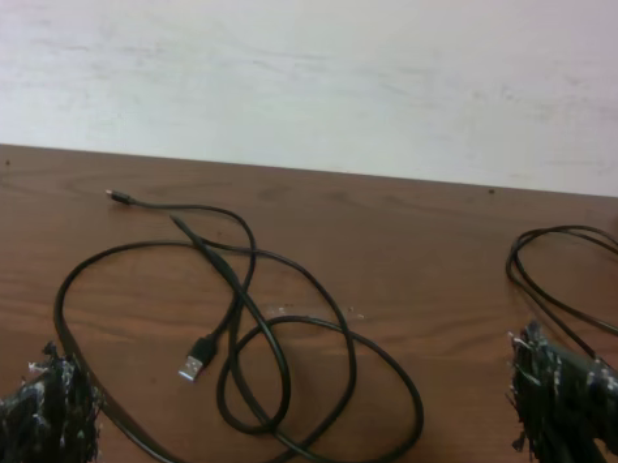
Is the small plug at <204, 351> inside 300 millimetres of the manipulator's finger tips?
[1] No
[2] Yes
[2] Yes
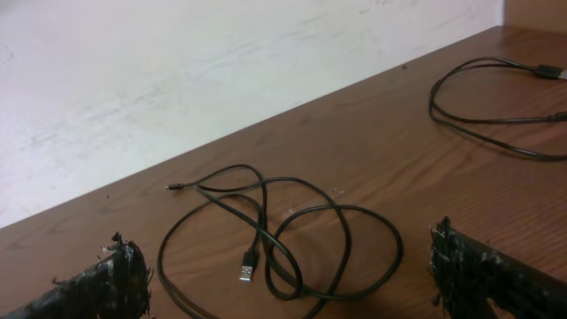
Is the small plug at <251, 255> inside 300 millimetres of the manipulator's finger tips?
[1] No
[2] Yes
[2] Yes
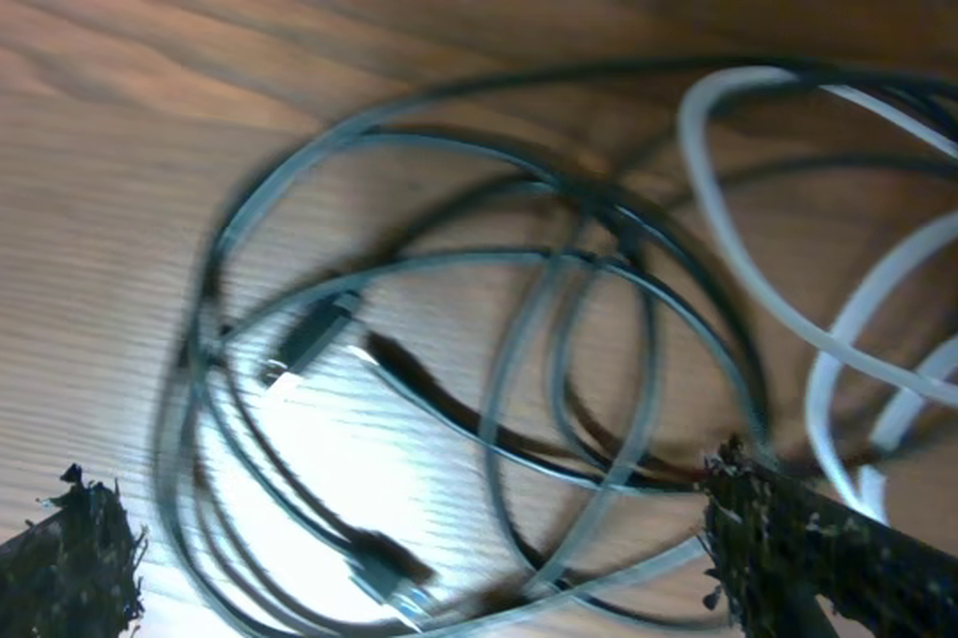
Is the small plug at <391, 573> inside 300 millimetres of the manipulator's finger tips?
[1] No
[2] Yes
[2] Yes
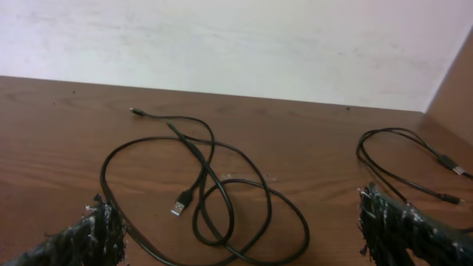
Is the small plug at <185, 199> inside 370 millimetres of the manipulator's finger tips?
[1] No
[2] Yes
[2] Yes
